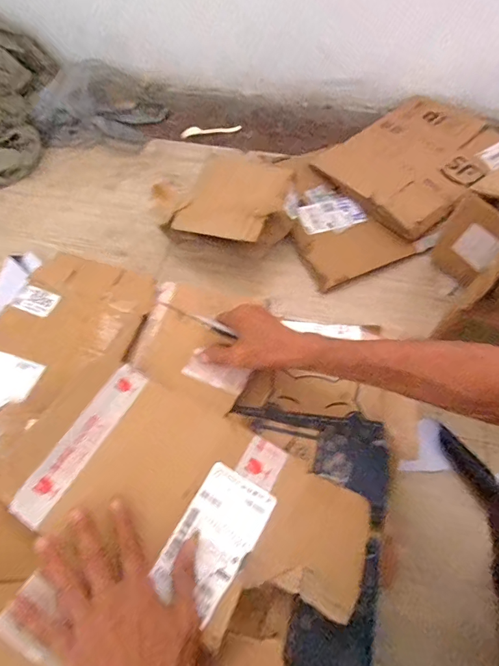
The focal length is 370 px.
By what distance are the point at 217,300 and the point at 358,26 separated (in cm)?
80.0

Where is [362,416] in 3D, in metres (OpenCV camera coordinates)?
(0.135, 0.100, 0.447)

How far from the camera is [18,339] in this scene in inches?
19.39

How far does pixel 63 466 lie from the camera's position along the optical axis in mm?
397

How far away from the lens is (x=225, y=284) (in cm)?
72.9

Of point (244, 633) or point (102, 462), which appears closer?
point (244, 633)

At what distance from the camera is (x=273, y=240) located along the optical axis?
723 mm

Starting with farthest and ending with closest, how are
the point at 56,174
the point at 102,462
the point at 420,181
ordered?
1. the point at 56,174
2. the point at 420,181
3. the point at 102,462

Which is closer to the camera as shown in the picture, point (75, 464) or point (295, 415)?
point (75, 464)

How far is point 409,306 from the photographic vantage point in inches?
26.67

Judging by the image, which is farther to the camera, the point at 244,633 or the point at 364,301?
the point at 364,301

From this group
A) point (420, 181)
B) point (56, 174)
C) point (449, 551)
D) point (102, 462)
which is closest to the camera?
point (102, 462)

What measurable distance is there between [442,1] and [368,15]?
0.527 feet

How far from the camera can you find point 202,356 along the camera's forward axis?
469 mm

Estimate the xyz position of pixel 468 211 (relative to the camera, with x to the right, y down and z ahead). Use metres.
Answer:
(0.338, -0.188, 0.575)

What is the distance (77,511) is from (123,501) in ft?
0.139

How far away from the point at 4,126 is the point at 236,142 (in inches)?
21.39

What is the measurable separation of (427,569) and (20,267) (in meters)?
0.837

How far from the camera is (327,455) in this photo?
417mm

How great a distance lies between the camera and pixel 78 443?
411 mm

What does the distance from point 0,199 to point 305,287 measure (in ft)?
2.338

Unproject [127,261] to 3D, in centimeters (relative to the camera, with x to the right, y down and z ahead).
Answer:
(-24.3, -14.3, 74.0)

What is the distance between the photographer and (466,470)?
0.538m
